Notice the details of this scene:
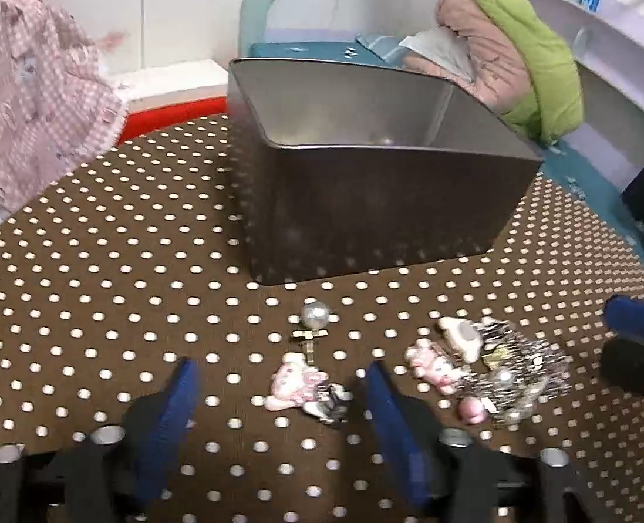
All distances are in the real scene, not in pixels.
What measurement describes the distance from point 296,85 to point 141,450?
0.18m

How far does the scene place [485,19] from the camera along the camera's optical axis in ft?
3.19

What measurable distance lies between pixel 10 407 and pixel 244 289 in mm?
113

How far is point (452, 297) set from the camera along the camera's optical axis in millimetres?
172

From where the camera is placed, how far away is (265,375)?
0.13 m

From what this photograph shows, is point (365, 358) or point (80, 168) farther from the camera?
point (80, 168)

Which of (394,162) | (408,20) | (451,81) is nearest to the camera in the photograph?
(394,162)

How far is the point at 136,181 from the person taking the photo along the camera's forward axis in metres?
0.18

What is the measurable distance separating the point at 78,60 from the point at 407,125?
1.02 m

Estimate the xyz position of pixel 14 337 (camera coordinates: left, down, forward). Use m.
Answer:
(0.129, 0.032, 0.109)

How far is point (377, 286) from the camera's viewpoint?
0.549ft

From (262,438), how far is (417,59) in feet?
4.76

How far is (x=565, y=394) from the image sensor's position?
5.71 inches

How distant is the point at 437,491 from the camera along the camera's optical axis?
5.9cm

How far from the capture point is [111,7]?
840 millimetres

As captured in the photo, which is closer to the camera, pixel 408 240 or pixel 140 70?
pixel 408 240

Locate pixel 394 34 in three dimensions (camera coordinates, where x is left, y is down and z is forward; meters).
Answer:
(-0.382, -1.107, 1.488)

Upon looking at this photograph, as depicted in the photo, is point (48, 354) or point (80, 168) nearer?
point (48, 354)

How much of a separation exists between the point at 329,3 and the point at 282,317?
1560mm

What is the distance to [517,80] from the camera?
97.6cm

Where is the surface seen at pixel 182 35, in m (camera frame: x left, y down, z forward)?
(0.489, -0.849, 1.072)

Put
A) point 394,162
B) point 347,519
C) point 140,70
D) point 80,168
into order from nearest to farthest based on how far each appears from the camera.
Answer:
point 347,519
point 394,162
point 80,168
point 140,70

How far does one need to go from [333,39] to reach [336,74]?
4.890ft
